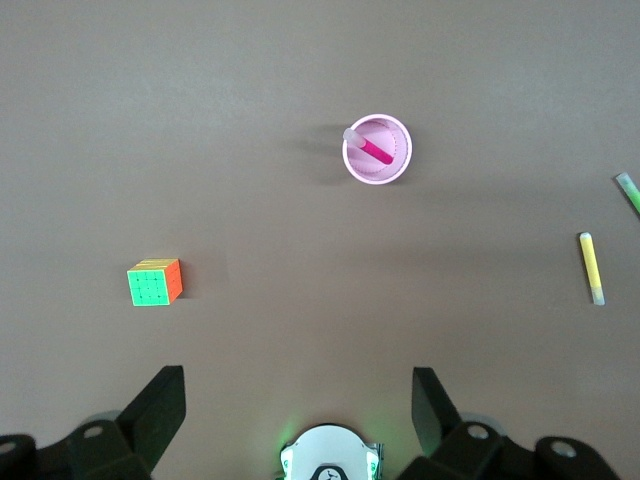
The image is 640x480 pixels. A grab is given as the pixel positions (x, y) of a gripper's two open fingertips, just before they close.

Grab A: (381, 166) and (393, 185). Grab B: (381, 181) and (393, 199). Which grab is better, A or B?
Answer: A

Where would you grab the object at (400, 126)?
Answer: [[359, 154], [360, 108]]

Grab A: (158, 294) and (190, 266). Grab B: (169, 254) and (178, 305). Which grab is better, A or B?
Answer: B

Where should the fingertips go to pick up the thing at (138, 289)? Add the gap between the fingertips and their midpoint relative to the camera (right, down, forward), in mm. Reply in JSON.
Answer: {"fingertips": [[166, 257], [178, 302]], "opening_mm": 79, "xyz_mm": [-244, 58, 628]}

